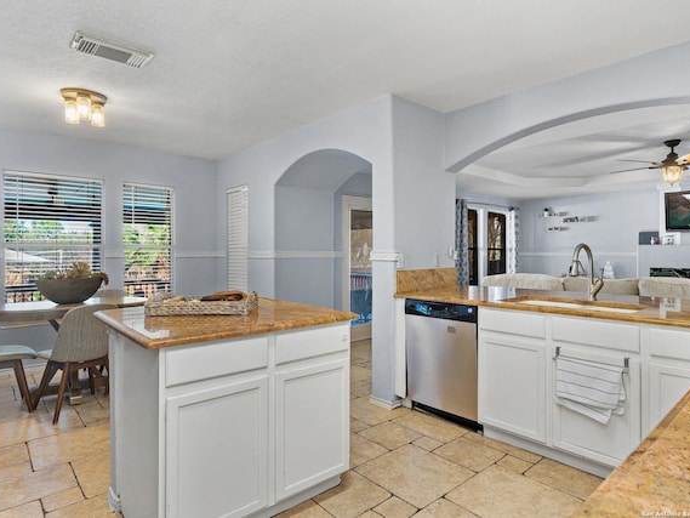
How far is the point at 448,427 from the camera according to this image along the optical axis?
121 inches

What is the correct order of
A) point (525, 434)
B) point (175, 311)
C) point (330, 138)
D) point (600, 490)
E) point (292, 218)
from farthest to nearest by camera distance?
point (292, 218) → point (330, 138) → point (525, 434) → point (175, 311) → point (600, 490)

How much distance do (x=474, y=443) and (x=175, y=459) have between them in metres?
1.94

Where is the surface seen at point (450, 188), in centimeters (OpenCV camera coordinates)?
(98, -65, 397)

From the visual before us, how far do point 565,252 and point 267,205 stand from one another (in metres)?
6.96

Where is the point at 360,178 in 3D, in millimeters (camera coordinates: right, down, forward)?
(214, -1074, 5801)

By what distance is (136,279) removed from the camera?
536 cm

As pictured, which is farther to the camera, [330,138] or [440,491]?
[330,138]

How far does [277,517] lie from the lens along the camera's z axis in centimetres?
204

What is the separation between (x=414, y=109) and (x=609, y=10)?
1.60m

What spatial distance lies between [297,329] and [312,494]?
86cm

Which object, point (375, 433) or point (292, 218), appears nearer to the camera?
point (375, 433)

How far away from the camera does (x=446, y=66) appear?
9.58ft

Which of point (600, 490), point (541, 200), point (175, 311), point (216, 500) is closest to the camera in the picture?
point (600, 490)

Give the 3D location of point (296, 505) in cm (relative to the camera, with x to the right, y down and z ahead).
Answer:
(-24, 120, 212)

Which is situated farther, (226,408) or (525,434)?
(525,434)

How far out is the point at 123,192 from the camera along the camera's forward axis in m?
5.23

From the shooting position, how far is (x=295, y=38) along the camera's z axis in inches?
101

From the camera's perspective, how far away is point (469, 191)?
8.17 m

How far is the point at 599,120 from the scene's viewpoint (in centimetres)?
395

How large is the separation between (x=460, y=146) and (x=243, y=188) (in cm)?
278

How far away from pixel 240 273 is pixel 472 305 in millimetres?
3300

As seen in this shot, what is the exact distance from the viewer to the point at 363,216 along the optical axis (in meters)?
5.92
